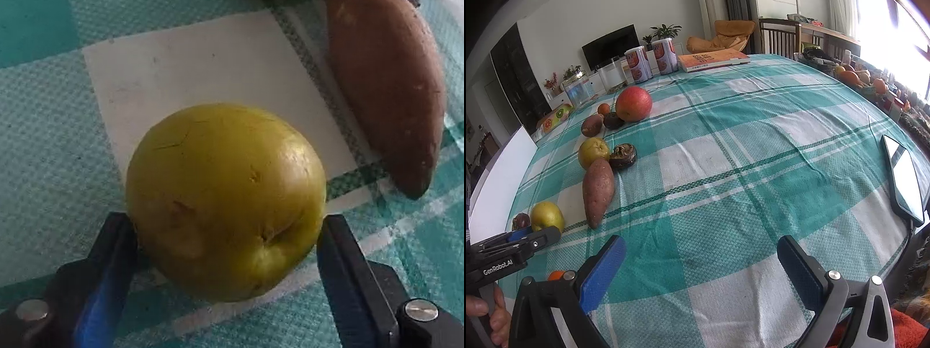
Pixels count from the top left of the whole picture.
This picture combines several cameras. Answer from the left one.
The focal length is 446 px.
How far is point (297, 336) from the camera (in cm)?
11.9
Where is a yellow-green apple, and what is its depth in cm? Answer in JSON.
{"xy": [228, 199], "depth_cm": 9.0}
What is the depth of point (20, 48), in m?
0.15
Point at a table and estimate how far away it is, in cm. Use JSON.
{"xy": [0, 8], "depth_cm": 15.8}
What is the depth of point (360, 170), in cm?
15.1
